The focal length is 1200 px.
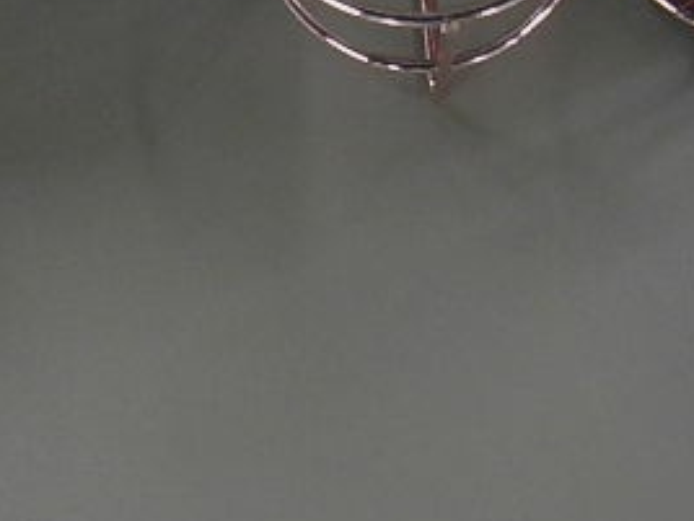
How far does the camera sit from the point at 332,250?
0.368 m

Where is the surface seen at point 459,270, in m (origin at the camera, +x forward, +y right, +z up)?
(0.365, 0.034, -0.003)

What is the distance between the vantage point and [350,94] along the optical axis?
0.368m

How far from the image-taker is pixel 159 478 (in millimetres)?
370

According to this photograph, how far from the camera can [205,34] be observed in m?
0.371

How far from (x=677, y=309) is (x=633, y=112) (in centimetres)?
6.1

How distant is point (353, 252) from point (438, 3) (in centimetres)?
8.0

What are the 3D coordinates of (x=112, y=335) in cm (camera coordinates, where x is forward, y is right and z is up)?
(37.2, -7.1, -2.3)

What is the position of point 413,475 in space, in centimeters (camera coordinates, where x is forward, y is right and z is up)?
(36.5, 2.0, -6.6)

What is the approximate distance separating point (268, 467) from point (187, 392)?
3.4 centimetres

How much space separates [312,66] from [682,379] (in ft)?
0.483

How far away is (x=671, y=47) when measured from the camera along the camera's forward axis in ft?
1.187

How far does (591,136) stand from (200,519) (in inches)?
6.57

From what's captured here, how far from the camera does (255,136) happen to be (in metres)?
0.370

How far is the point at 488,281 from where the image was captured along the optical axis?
0.365m

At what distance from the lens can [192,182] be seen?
0.371 m

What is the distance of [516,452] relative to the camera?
36.3 centimetres

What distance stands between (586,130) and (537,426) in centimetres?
9.1
